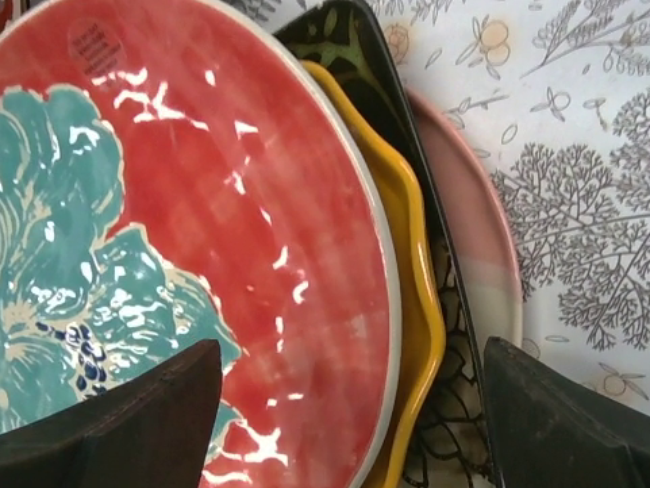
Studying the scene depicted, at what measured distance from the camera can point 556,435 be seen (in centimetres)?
9.1

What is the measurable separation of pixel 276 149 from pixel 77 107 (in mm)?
88

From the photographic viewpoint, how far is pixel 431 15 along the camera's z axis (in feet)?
0.69

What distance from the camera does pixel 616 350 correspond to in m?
0.16

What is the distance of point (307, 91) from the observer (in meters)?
0.15

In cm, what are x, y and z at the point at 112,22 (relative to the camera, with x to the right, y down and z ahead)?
(-7.1, -7.4, 18.6)

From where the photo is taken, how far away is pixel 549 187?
0.592 ft

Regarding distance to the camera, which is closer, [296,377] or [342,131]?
[342,131]

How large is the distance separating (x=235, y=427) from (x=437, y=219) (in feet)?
0.34

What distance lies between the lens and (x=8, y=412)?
228mm

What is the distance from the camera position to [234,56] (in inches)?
6.59

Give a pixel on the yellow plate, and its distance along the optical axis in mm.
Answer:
[414,306], 158 mm

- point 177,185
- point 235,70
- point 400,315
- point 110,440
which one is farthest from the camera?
point 177,185

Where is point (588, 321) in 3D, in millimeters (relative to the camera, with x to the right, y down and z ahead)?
(88, 26, 170)

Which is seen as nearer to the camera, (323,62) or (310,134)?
(310,134)

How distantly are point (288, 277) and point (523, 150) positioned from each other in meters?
0.09

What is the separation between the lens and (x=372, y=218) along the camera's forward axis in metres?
0.15

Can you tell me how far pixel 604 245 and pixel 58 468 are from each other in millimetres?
164
